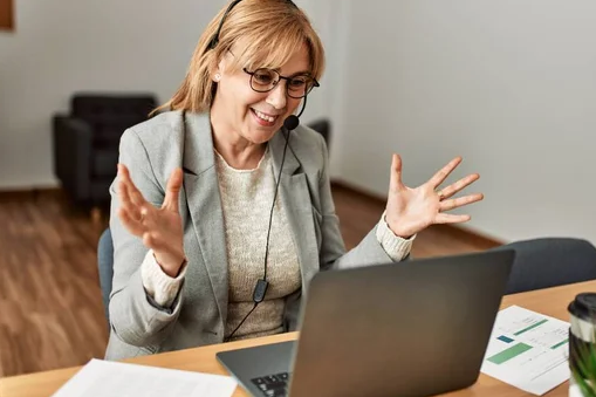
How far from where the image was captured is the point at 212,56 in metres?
1.52

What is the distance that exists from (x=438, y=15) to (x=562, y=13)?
122 centimetres

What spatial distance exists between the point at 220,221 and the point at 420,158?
13.8ft

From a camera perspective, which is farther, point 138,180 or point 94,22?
point 94,22

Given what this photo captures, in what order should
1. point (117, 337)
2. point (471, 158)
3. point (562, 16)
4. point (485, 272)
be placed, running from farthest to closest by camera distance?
point (471, 158) > point (562, 16) > point (117, 337) > point (485, 272)

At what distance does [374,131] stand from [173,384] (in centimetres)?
523

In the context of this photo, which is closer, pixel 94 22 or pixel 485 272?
pixel 485 272

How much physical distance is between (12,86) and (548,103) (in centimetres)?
403

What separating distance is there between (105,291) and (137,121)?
4.39 meters

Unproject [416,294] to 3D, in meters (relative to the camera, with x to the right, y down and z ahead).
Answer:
(0.16, 0.13, 0.93)

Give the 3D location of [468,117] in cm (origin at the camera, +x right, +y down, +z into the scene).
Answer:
(122, -58, 500)

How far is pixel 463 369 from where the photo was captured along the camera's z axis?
3.56 ft

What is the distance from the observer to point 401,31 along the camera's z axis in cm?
572

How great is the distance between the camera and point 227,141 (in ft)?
5.28

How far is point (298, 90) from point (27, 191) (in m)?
4.85

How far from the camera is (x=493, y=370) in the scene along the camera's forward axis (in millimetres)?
1197

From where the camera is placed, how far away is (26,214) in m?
5.28

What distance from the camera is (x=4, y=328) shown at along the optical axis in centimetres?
319

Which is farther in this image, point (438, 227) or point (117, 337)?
point (438, 227)

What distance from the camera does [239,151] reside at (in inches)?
64.3

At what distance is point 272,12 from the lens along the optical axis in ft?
4.85

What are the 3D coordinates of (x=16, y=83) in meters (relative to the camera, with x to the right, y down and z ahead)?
(-2.22, -0.91, 5.64)

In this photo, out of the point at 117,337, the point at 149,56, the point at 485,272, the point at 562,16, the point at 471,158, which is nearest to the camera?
the point at 485,272
